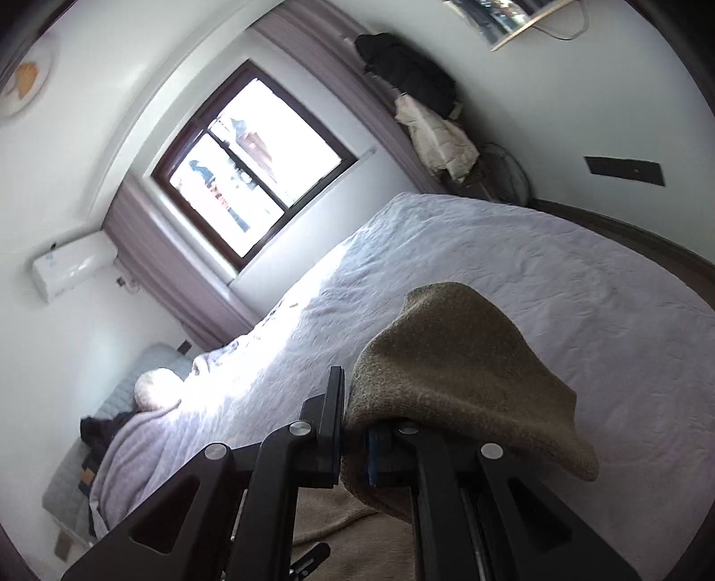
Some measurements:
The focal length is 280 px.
Looking at this photo, what's the depth of point (312,146)?
1. 6.2 ft
2. 2.6 ft
3. 9.6 ft
4. 4.0 ft
-> 1
How far into the scene is point (145,258), counting from the camera?
1. 14.4 ft
2. 6.3 ft
3. 9.6 ft
-> 2
camera to point (359,214) distance pls
1. 10.9 ft
2. 18.9 ft
3. 3.6 ft
4. 6.2 ft
-> 4
please estimate depth for point (536,248)
1. 1.9 ft
2. 1.0 ft
3. 3.7 ft
-> 2
Range to point (445,79)?
1. 2.3 ft
2. 3.7 ft
-> 2
what is distance between point (445,79) and point (237,129)
1. 5.4 ft
2. 2.6 ft
-> 1
Camera-to-point (237,129) range?
1. 5.9 ft
2. 3.4 ft
-> 1
